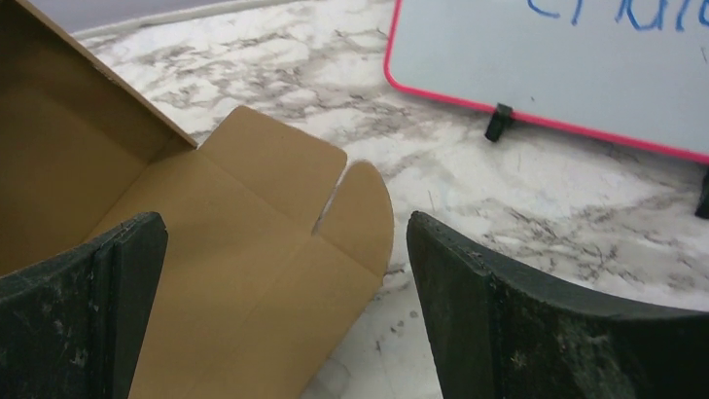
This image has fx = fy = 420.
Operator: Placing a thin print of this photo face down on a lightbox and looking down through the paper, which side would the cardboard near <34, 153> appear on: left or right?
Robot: right
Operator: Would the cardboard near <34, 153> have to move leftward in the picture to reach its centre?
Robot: no
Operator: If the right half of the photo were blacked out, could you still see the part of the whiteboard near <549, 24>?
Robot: no
